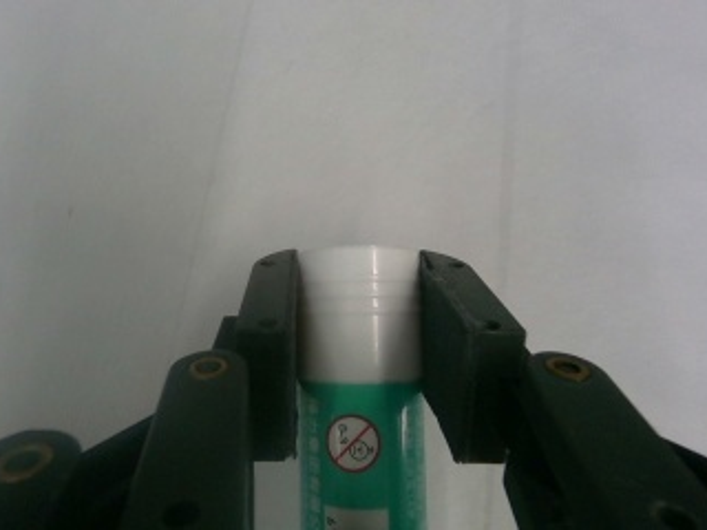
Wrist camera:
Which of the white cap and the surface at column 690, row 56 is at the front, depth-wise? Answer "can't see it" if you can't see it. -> The white cap.
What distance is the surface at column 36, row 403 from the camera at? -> 11.8cm.
